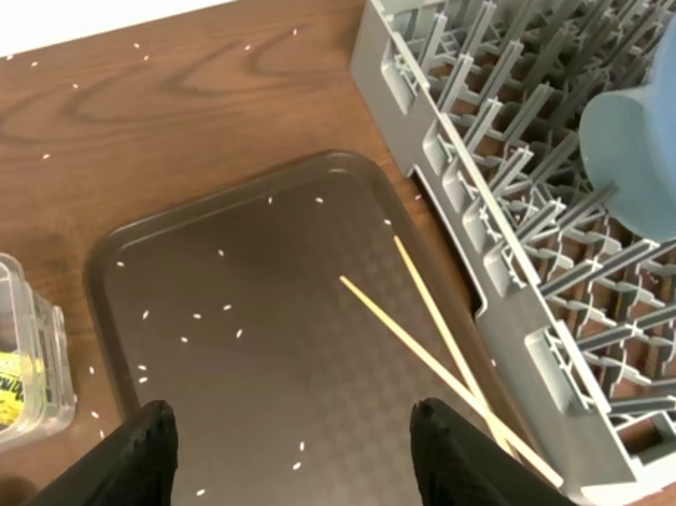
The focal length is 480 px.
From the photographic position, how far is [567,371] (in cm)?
35.7

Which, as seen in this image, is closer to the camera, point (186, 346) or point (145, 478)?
point (145, 478)

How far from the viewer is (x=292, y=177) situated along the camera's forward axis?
0.475 metres

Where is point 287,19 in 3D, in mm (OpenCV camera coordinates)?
(-60, -276, 561)

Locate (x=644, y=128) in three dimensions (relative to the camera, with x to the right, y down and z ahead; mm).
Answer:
(216, -88, 356)

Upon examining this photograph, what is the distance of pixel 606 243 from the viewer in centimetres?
46.7

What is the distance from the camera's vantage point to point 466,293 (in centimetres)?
45.3

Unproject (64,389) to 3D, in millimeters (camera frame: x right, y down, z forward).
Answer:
(-217, 108, 358)

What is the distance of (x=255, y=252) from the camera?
44.3 cm

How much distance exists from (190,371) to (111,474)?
1.165 ft

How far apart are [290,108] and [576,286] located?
33.3 cm

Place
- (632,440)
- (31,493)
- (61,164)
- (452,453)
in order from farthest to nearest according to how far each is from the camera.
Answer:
1. (61,164)
2. (632,440)
3. (31,493)
4. (452,453)

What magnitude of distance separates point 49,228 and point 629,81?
60.6cm

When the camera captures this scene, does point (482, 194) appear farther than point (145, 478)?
Yes

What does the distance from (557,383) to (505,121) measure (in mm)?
284

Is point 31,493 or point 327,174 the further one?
point 327,174

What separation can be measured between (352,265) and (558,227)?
0.202m

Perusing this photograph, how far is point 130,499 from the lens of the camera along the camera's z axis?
0.225 ft

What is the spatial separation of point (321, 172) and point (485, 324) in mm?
210

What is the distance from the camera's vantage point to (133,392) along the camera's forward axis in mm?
385

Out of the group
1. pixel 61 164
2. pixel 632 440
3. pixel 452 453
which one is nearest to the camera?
pixel 452 453

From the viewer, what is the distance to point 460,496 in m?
0.072

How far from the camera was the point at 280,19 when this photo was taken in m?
0.559
